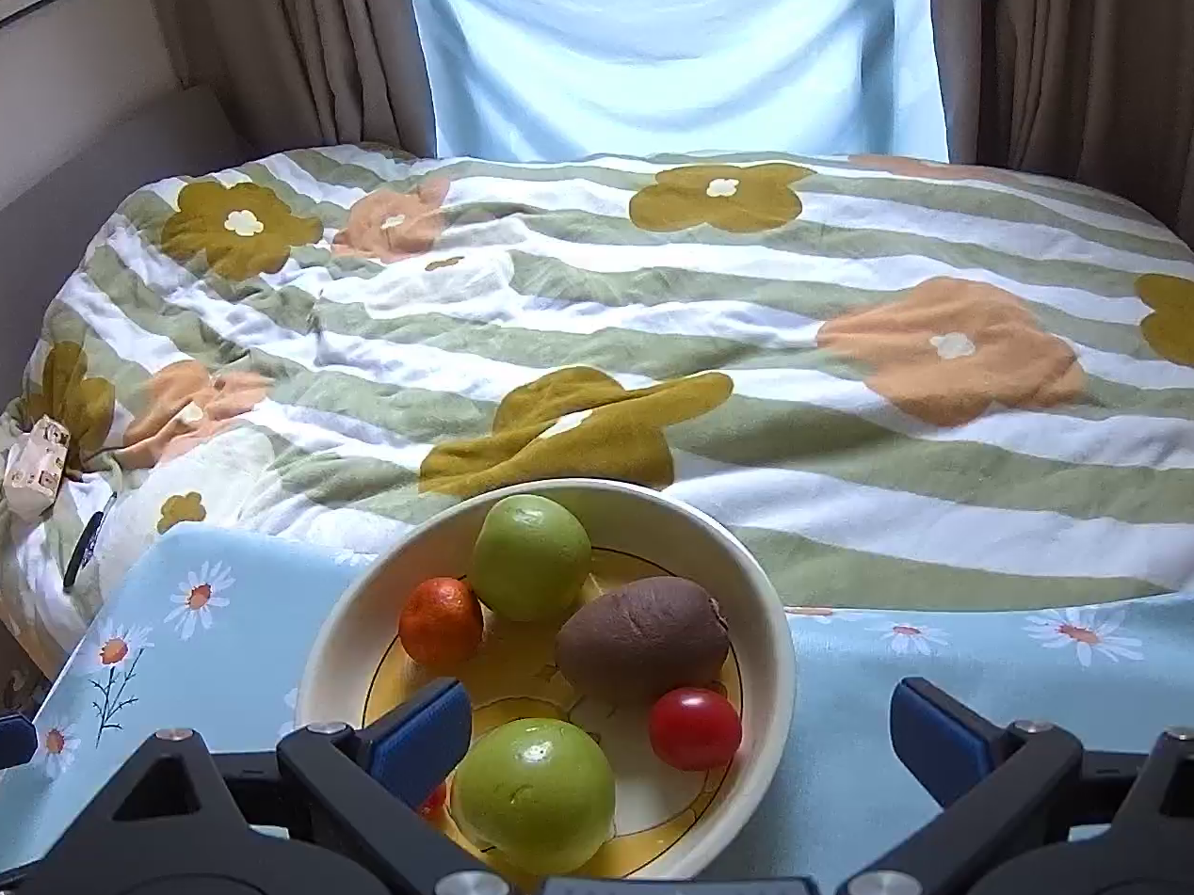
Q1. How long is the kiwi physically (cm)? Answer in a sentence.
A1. Physically, the kiwi is about 6.5 centimetres in length.

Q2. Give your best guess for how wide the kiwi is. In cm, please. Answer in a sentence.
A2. From the image, the width of the kiwi is estimated at 4.4 centimetres.

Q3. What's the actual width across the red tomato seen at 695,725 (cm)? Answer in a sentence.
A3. Side to side, the width of the red tomato seen at 695,725 is about 3.2 centimetres.

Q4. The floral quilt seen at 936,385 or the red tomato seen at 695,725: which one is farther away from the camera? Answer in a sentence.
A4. Depth comparison of the floral quilt seen at 936,385 and the red tomato seen at 695,725: the farther is the floral quilt.

